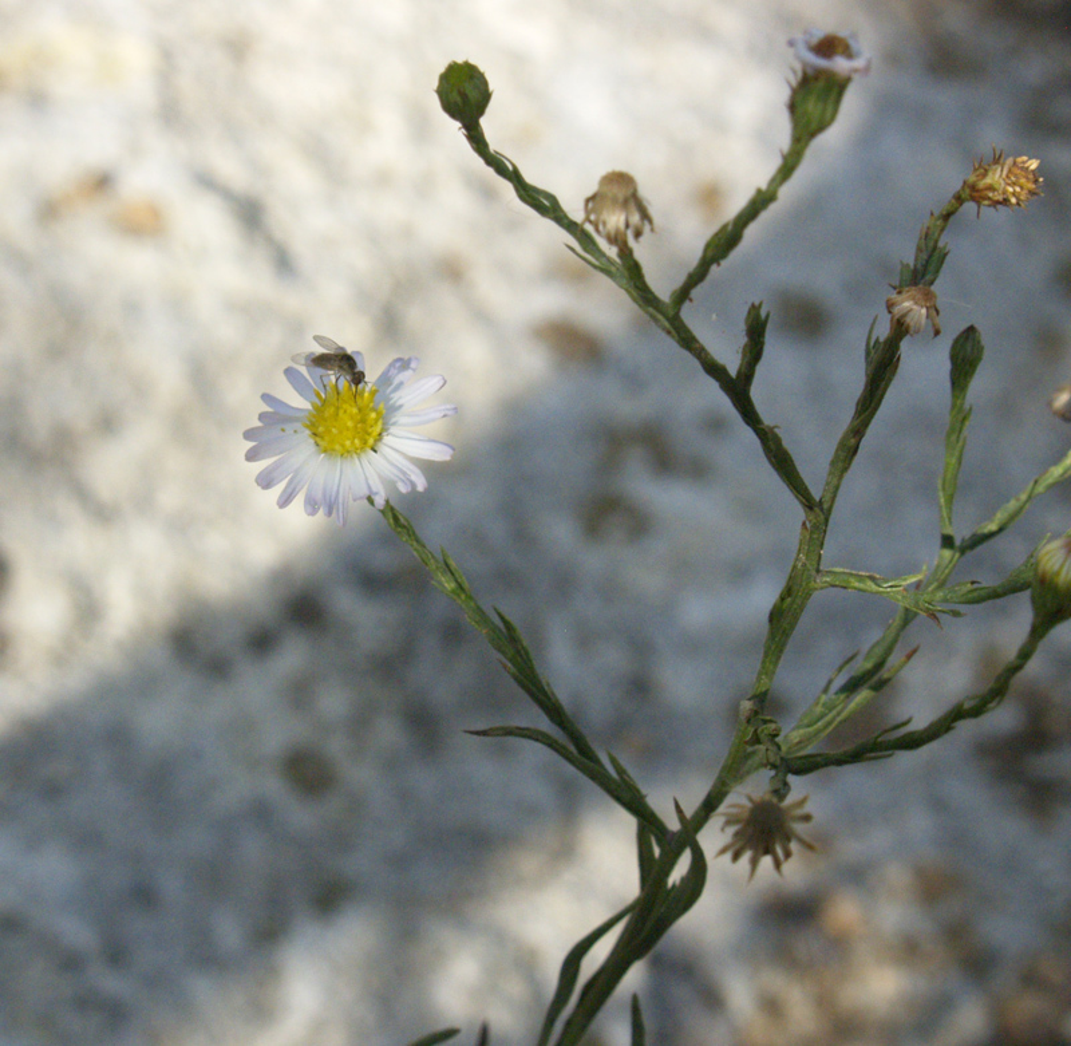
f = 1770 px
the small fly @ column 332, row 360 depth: 13.5 centimetres.
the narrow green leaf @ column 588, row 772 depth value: 13.0 centimetres.
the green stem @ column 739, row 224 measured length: 1.4 centimetres.
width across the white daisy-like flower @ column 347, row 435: 1.6 centimetres.
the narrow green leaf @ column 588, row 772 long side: 1.7 centimetres.
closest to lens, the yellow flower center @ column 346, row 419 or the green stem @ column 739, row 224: The green stem.
